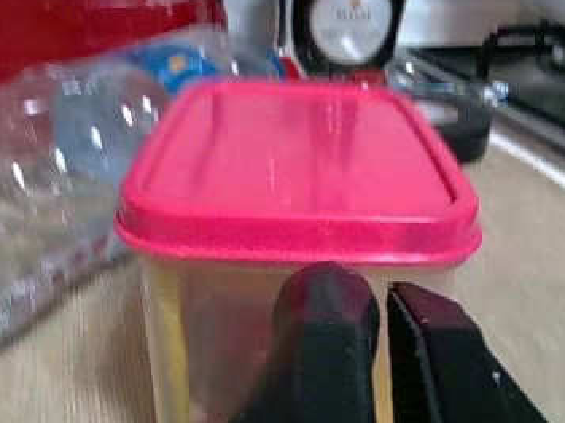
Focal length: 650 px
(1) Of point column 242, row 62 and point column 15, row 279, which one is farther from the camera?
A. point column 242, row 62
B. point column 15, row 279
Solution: A
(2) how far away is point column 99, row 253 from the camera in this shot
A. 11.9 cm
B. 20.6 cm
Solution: B
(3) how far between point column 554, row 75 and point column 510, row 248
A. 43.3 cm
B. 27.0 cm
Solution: B
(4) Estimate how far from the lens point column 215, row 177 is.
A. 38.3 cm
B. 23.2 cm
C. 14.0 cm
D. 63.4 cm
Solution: C
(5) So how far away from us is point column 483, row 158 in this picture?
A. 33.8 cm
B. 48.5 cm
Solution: A
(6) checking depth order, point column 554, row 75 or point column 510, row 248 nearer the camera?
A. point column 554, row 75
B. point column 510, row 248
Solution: B
